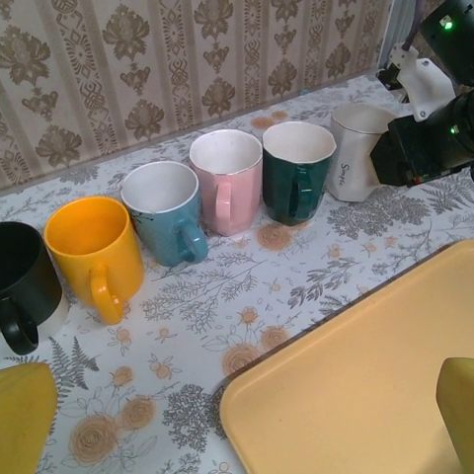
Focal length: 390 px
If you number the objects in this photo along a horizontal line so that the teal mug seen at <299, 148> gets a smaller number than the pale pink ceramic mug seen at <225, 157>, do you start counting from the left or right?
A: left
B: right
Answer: B
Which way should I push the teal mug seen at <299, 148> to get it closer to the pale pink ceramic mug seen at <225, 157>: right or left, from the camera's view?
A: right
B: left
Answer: B
